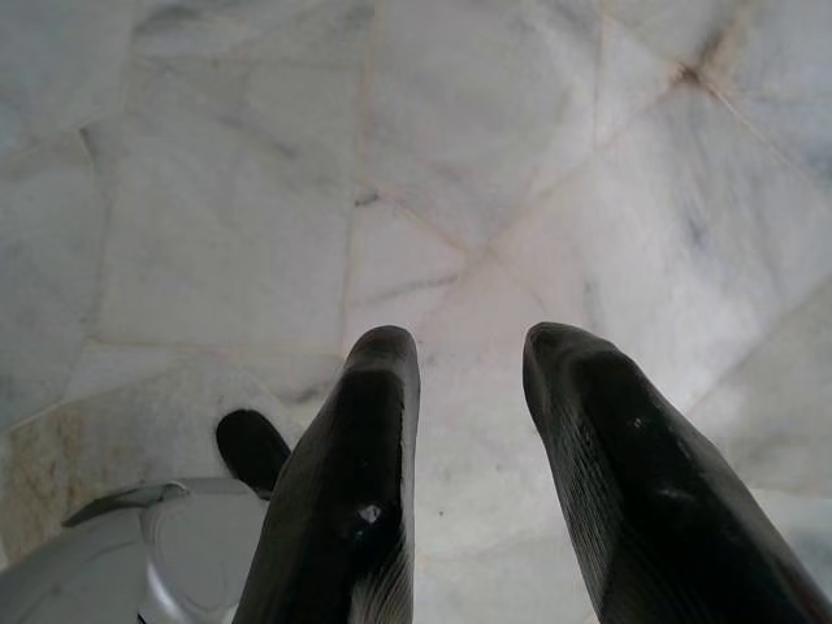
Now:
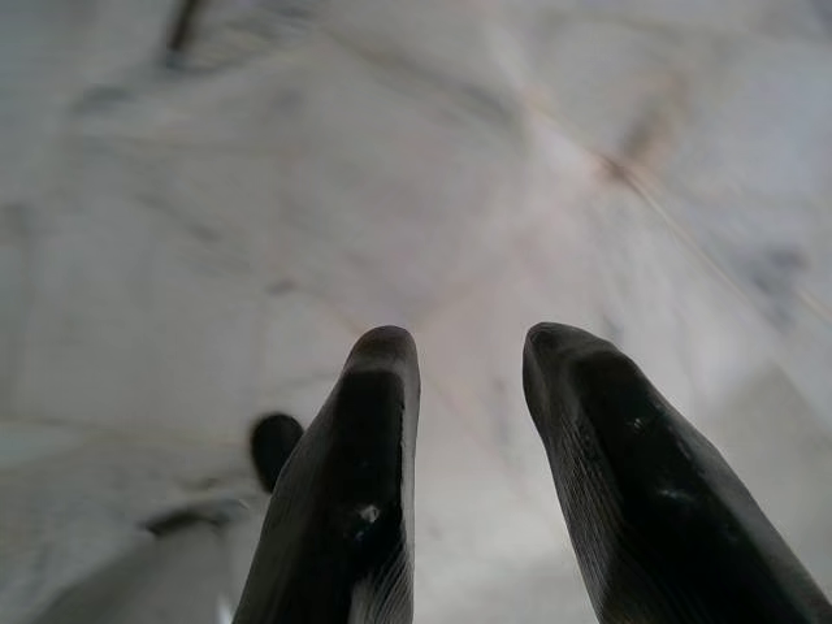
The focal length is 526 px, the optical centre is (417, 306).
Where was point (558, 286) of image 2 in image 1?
[641, 187]
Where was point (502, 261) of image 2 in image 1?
[585, 165]
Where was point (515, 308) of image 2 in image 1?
[601, 209]
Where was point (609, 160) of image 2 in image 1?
[681, 63]
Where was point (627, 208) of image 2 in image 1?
[703, 110]
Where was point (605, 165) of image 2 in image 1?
[678, 68]
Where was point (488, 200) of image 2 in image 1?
[566, 108]
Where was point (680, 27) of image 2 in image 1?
out of view
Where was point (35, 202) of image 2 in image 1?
[104, 127]
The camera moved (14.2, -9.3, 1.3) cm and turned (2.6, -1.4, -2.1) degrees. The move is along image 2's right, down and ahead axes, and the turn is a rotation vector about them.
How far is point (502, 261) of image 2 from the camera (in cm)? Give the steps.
Match in image 1: (585, 165)
Lens distortion: small
Without the rotation = (585, 165) rotated by (-2.6, 1.4, 2.1) degrees = (602, 196)
Shift in x = 602 - 502 = 100 px
Pixels from centre = 602 - 417 = 185 px
Depth = (focal length × move right - pixels from centre × move ahead) / shift = (526 × 14.2 - 185 × 1.3) / 100 = (7469.2 - 240.5) / 100 = 7228.7 / 100 = 72.3 cm
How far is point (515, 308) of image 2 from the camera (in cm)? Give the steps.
Match in image 1: (601, 209)
Lens distortion: small
Without the rotation = (601, 209) rotated by (-2.6, 1.4, 2.1) degrees = (617, 240)
Shift in x = 617 - 515 = 102 px
Pixels from centre = 617 - 417 = 200 px
Depth = (focal length × move right - pixels from centre × move ahead) / shift = (526 × 14.2 - 200 × 1.3) / 102 = (7469.2 - 260) / 102 = 7209.2 / 102 = 70.7 cm
